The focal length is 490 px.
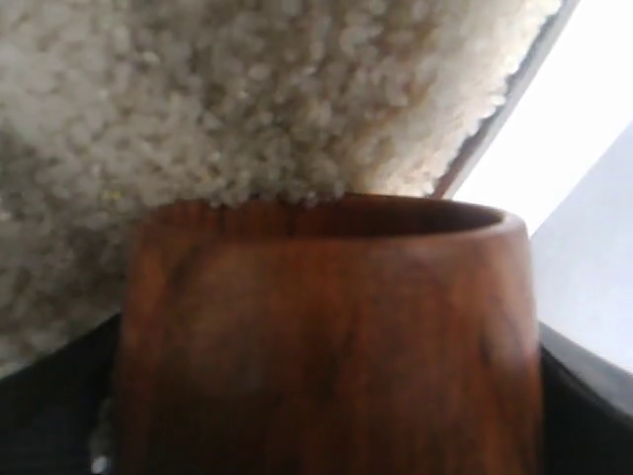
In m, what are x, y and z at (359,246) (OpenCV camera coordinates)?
(0.006, 0.004, 0.066)

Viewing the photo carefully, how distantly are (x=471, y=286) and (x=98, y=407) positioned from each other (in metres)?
0.07

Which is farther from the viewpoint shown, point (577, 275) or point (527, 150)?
point (577, 275)

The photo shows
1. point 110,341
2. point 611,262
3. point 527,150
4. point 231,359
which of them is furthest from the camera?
point 611,262

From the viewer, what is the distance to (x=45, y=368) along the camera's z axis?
0.08 metres

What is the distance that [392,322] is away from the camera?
6.6 cm

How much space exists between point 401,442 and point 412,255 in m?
0.03

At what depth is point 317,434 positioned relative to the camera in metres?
0.06

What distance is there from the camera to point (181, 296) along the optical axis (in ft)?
0.23

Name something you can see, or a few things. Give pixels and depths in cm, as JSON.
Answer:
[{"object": "cup", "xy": [326, 337], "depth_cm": 6.5}]

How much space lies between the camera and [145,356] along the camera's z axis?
2.89 inches

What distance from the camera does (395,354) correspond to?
6.6 centimetres

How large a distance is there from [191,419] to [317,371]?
0.02 m

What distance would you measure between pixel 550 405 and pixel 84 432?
0.08 meters

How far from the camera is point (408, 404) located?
0.07 meters

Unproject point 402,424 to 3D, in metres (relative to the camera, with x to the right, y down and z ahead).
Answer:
(0.011, 0.027, 0.065)

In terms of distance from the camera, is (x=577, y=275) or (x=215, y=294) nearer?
(x=215, y=294)

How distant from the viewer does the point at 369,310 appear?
65 millimetres
